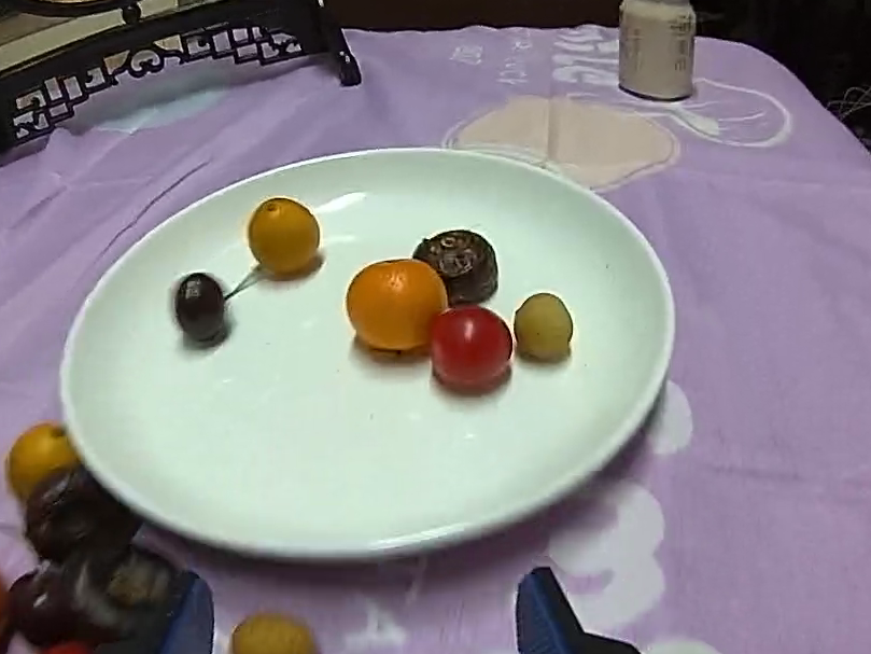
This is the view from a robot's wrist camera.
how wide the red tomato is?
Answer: 32 mm
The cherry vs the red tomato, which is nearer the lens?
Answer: the red tomato
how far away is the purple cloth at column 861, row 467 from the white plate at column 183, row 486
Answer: 263 mm
